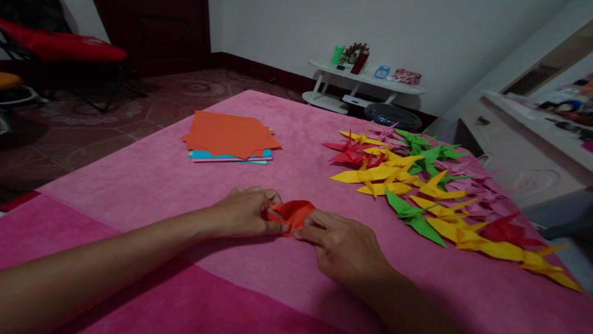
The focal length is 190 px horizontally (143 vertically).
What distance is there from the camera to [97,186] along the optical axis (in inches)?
10.74

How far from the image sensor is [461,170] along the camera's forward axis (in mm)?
496

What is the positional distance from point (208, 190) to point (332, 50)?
2069 millimetres

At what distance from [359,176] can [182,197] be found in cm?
32.4

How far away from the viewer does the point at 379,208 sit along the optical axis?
1.225 feet

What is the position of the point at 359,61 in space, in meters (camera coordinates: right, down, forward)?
(0.491, -1.101, 1.471)

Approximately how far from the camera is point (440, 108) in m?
1.753

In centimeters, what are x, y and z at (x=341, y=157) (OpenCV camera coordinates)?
(9.9, -3.0, 43.7)

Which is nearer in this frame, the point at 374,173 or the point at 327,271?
the point at 327,271

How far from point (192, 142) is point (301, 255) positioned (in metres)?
0.330

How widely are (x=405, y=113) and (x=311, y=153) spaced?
103.8 cm

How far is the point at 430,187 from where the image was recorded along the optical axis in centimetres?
42.2

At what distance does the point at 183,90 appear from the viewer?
5.684 ft

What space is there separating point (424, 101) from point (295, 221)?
2.128m

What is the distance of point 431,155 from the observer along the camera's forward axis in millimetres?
494

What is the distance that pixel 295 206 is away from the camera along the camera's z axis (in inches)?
11.63

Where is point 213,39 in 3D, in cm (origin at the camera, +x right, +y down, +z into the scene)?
(-92.4, -189.0, 197.8)

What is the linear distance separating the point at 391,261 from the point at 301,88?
254.7 centimetres

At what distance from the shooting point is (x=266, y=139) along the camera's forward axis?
1.452ft
